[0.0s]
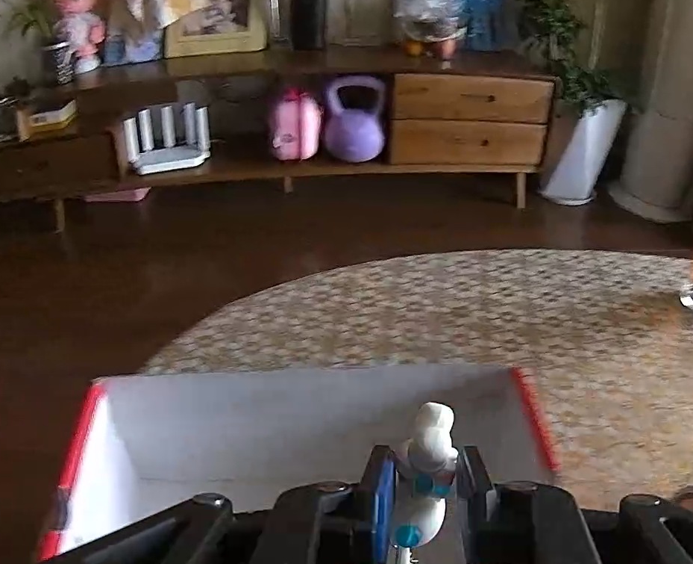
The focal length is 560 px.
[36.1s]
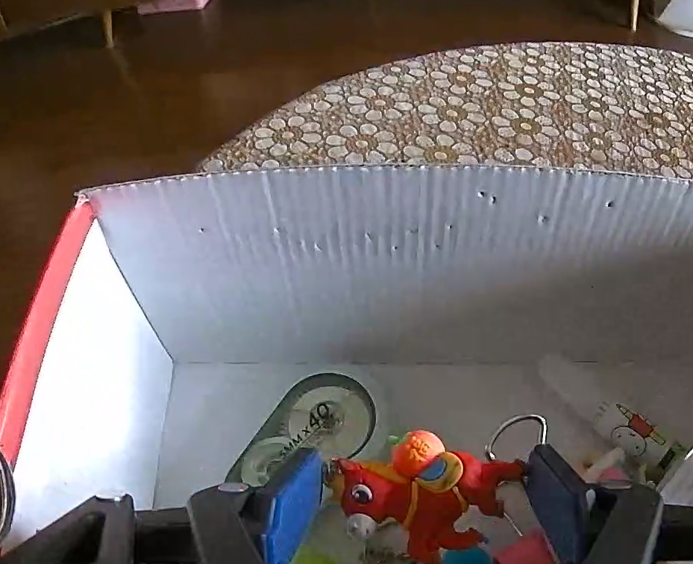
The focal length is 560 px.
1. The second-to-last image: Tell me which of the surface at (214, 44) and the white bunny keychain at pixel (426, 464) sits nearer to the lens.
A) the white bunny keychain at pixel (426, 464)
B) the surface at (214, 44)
A
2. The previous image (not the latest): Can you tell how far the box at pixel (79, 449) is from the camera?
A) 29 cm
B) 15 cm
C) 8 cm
A
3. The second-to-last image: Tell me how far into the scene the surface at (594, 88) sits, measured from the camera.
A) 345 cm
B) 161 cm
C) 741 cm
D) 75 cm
B
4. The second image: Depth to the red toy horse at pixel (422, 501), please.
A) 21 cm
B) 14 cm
B
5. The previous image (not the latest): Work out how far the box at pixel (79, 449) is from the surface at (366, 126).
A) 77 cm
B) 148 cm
B
